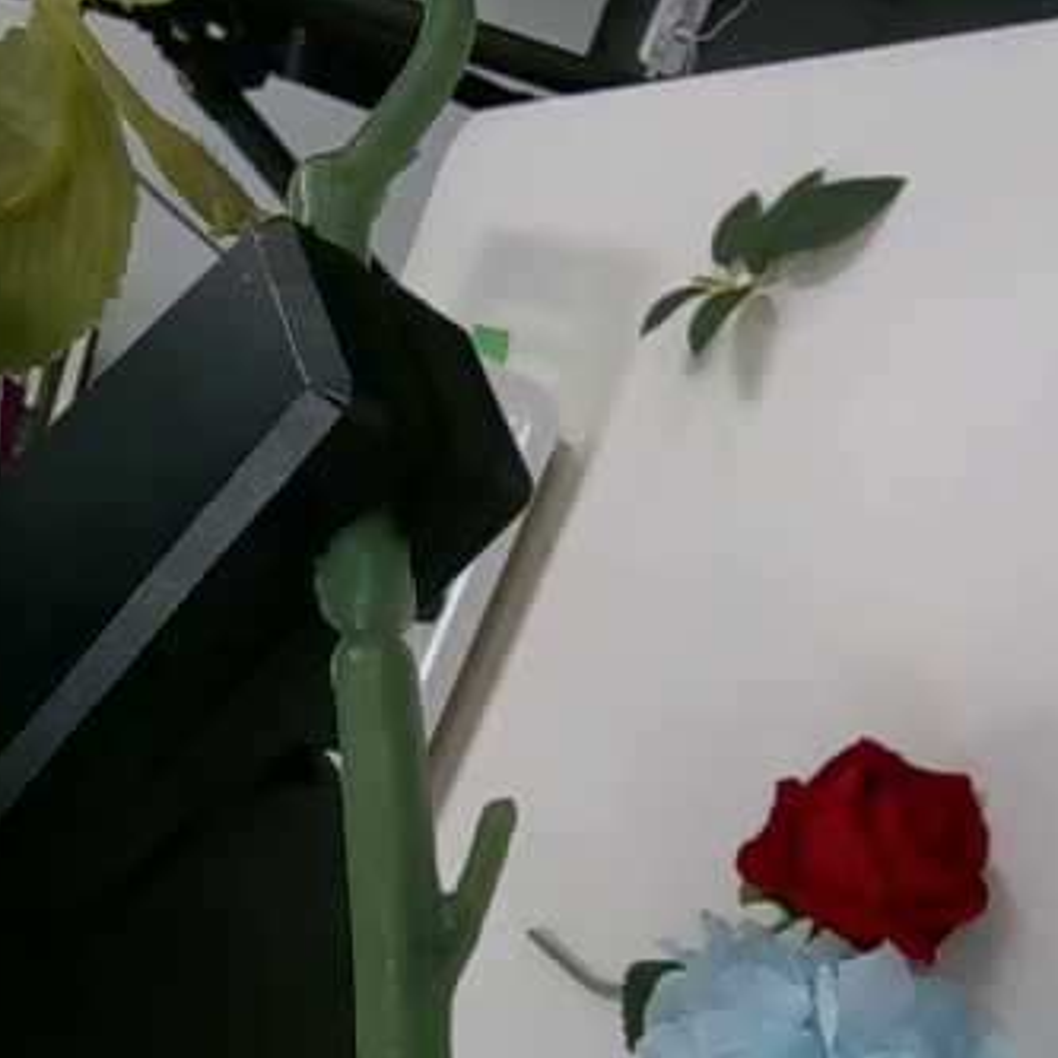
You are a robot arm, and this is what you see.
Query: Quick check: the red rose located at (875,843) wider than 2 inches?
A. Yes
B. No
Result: A
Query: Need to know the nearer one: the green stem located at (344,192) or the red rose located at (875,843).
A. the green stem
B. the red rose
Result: A
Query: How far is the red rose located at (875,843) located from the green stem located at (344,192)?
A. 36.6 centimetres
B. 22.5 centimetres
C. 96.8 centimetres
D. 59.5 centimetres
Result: A
